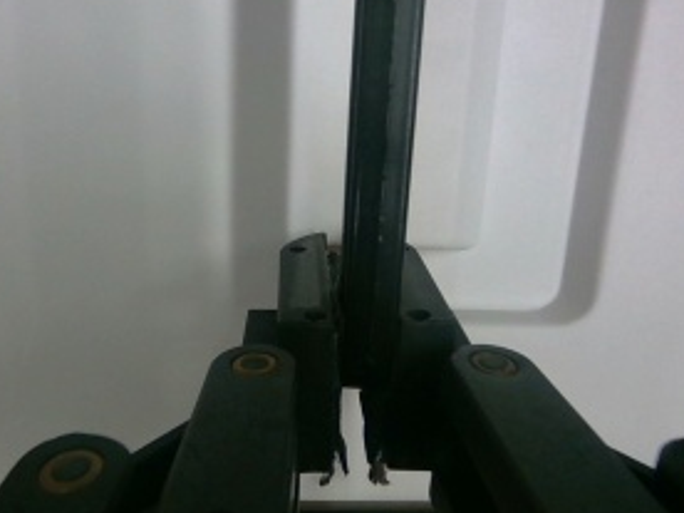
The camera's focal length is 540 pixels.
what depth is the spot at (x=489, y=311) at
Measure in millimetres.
192 millimetres, roughly.
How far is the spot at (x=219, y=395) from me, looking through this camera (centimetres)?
Roughly 6.7 centimetres.
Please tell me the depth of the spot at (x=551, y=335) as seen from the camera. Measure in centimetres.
It's roughly 19.4 centimetres from the lens.
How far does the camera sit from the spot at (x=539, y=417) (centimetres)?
Maybe 6.6 centimetres.
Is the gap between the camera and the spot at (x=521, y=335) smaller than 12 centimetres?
No
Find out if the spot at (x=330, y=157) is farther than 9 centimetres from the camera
Yes
